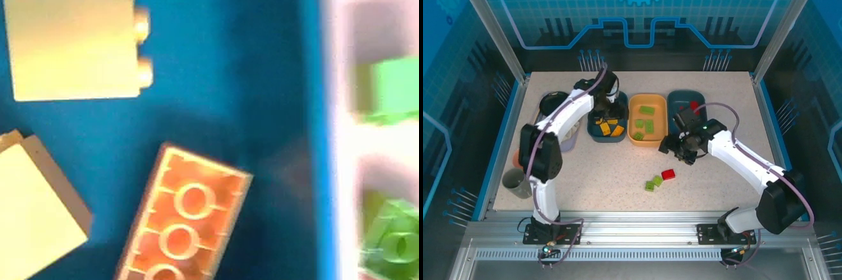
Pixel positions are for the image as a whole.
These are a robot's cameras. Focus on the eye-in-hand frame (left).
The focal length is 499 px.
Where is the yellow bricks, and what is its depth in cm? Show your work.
Position in the image: (70, 48)
Opposite edges: (9, 46), (138, 44)
Size in pixels = √((138 - 9)² + (46 - 44)²) = 129 px
Actual size ≈ 3.8 cm
Distance from the camera = focal length · actual size / size in pixels = 499 · 3.8 / 129 = 14.7 cm
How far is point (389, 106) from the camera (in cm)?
18.0
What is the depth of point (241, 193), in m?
0.184
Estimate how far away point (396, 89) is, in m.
0.180
